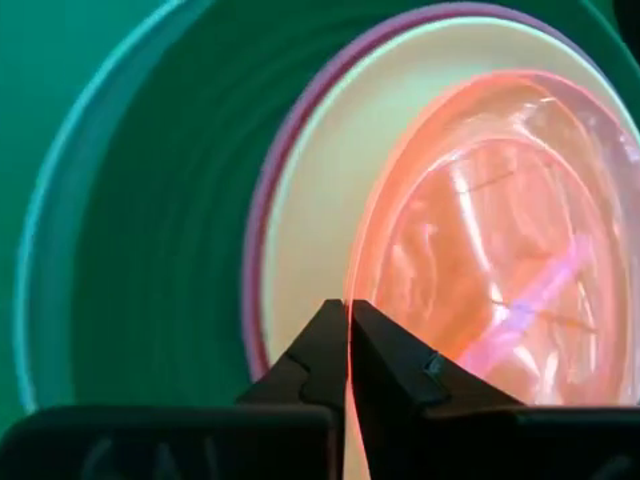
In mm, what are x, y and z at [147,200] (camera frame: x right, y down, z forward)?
(-54, -12, 132)

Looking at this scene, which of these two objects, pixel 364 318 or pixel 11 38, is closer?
pixel 364 318

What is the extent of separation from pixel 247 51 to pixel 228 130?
2.7 centimetres

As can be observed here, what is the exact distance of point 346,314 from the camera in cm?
9.7

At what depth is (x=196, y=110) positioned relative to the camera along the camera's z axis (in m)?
0.137

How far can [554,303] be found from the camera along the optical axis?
0.169 metres

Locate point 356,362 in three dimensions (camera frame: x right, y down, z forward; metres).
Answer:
(0.007, 0.025, 0.089)

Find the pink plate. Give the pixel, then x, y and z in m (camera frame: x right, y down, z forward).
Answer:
(514, 254), at (0.072, 0.005, 0.164)

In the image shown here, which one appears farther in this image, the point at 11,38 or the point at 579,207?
the point at 579,207

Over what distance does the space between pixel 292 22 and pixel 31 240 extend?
113 mm

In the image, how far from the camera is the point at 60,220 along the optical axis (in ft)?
0.425

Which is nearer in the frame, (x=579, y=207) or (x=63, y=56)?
(x=63, y=56)

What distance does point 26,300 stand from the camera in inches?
5.12

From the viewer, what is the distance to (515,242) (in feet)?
0.540

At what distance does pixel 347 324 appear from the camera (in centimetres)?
9.1

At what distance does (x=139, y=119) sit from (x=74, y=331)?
68 mm

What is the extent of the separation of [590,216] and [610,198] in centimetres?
1.2

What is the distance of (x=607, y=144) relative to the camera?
0.178m
